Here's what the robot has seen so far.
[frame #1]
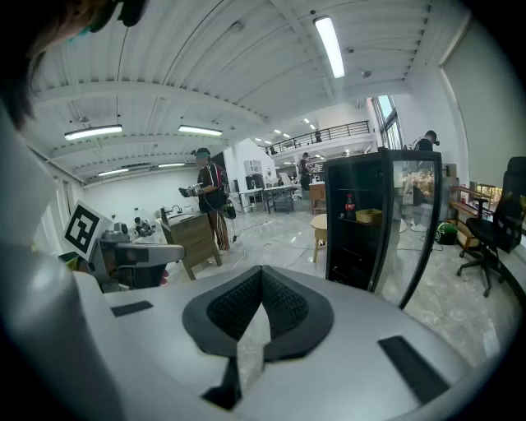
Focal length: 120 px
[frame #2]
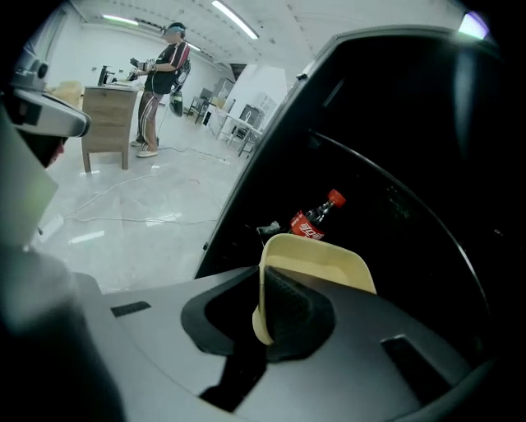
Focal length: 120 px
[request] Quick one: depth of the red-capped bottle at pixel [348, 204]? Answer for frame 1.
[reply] 0.7 meters
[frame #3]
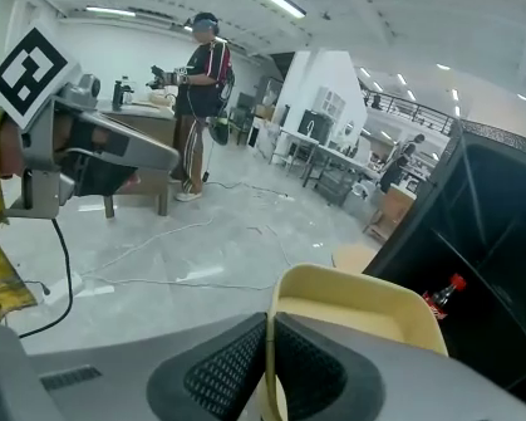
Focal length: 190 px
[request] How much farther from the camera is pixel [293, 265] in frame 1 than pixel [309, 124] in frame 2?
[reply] 1.2 meters
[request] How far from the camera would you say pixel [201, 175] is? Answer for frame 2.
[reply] 1.5 meters
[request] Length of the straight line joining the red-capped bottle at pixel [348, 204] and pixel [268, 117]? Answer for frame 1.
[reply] 3.6 meters
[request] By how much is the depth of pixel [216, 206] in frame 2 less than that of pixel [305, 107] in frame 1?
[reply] 1.3 meters
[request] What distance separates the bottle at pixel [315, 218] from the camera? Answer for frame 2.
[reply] 0.2 meters
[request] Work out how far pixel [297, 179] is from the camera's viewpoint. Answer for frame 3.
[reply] 3.5 meters
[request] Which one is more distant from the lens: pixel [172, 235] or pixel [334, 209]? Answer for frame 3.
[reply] Pixel [334, 209]
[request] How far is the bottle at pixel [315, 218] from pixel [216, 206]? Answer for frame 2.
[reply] 1.2 meters
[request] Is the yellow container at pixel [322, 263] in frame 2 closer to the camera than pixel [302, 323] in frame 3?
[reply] No
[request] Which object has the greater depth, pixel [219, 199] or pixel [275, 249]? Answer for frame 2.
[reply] Pixel [219, 199]
